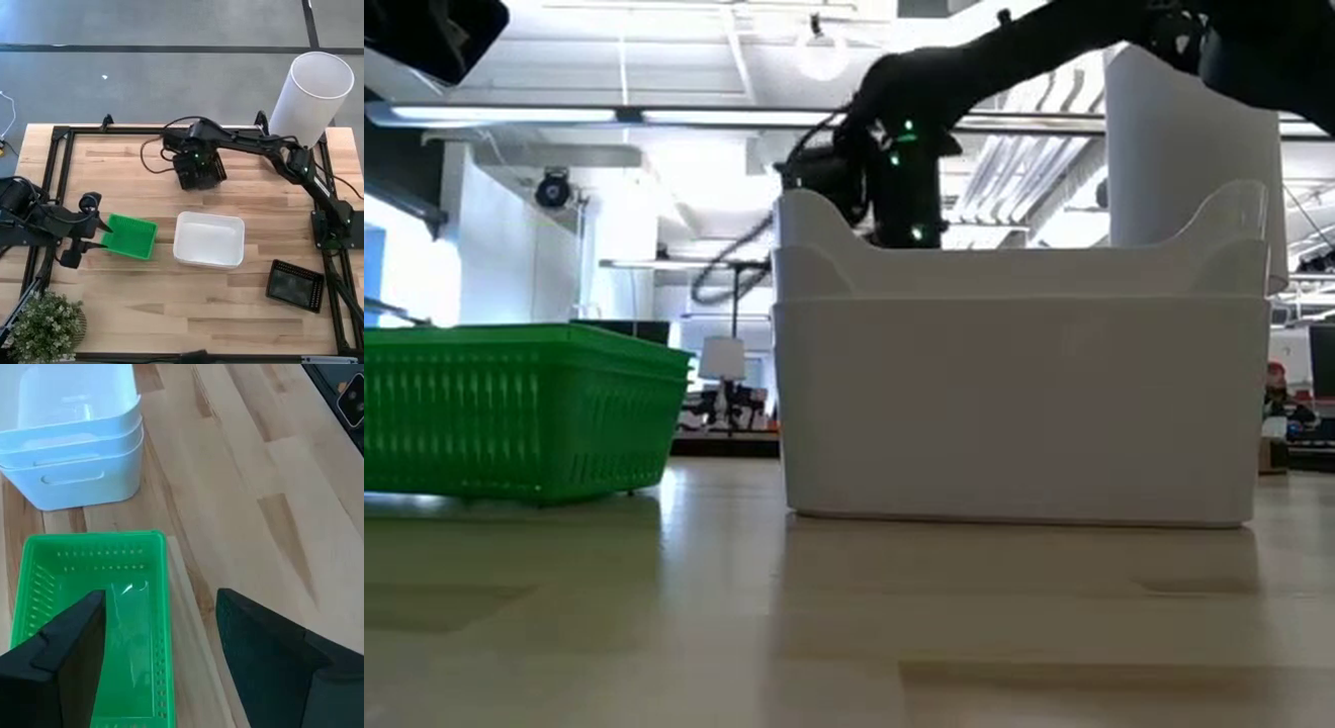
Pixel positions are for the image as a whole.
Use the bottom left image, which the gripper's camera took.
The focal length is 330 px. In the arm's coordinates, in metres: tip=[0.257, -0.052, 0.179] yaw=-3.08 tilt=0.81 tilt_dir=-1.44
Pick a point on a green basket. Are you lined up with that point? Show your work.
Green basket: at (131, 625)
Where the gripper would land if lowered straight down: (165, 659)
Gap right in the picture ≈ -0.030 m
Gap up in the picture ≈ 0.039 m
Picture right, in the arm's axes = (cos(yaw), sin(yaw)) = (cos(-3.08), sin(-3.08)) = (-0.998, -0.062)
Picture up, in the arm's axes = (-sin(yaw), cos(yaw)) = (0.062, -0.998)
Move = gap right × picture right + gap up × picture up = -0.030 × (-0.998, -0.062) + 0.039 × (0.062, -0.998) = (0.032, -0.037) m
Target = tip + move = (0.257, -0.052) + (0.032, -0.037) = (0.289, -0.089) m
Distance to move = √(0.032² + (-0.037)²) = 0.049 m
Lined up (within 0.02 m)? 0.049 ≥ 0.02, so no
